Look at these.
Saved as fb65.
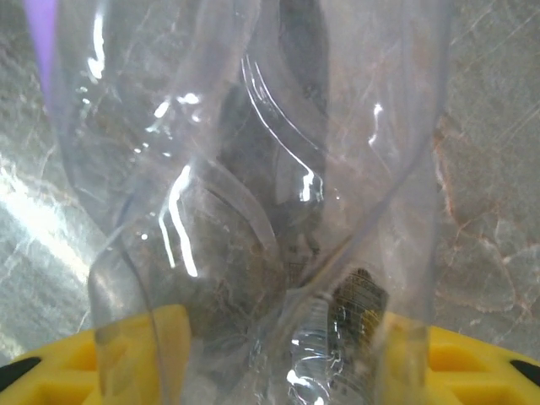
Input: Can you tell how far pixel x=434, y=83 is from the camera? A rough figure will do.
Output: 3 inches
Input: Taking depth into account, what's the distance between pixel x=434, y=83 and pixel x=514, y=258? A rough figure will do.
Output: 2 inches
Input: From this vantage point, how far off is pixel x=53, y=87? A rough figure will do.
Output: 3 inches
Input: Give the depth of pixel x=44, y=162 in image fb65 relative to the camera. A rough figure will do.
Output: 3 inches
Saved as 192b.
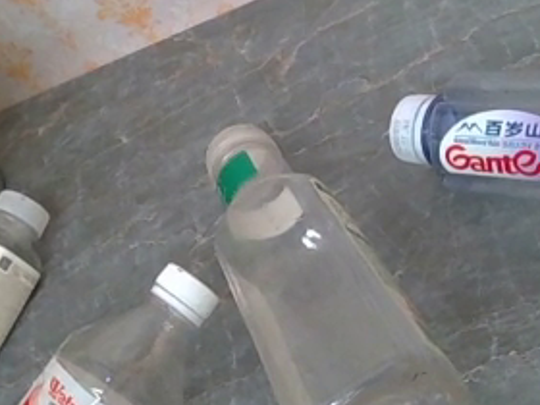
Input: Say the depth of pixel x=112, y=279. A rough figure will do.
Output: 18 inches
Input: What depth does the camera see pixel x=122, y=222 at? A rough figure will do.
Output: 20 inches
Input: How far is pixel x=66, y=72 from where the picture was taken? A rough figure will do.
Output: 26 inches
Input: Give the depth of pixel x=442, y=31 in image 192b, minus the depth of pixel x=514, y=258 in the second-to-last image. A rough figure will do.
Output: 14 inches
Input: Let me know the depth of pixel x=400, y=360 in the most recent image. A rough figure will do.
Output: 10 inches
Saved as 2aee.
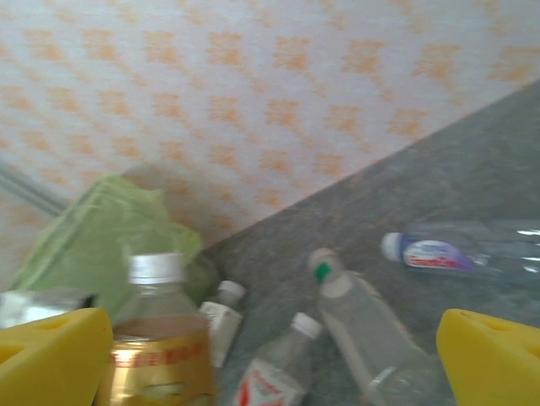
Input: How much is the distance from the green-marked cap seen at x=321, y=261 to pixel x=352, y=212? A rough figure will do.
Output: 5 inches
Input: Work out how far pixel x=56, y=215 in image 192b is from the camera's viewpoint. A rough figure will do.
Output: 21 inches
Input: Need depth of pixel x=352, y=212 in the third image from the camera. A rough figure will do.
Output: 20 inches
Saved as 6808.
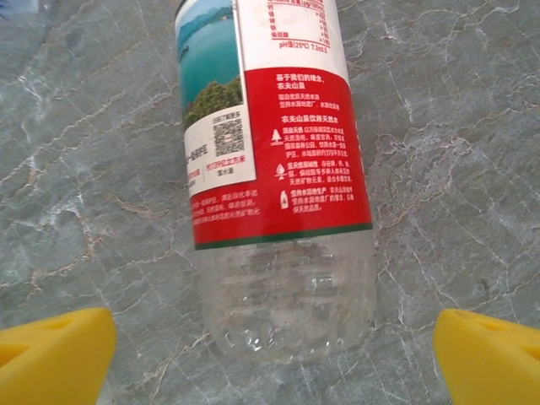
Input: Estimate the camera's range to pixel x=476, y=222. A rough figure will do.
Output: 6 inches
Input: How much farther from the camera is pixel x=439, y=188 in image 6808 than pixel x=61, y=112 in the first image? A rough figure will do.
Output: 3 inches
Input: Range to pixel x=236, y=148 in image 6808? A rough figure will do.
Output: 4 inches
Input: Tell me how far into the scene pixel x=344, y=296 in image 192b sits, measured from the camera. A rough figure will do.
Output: 11 inches
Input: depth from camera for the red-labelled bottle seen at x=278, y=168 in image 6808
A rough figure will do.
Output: 4 inches
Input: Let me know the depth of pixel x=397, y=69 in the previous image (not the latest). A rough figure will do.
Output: 17 inches
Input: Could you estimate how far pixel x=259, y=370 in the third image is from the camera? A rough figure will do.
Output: 14 inches
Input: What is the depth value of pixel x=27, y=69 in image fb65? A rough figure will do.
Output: 3 inches
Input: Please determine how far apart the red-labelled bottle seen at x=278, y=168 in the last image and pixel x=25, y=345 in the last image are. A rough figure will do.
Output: 3 inches
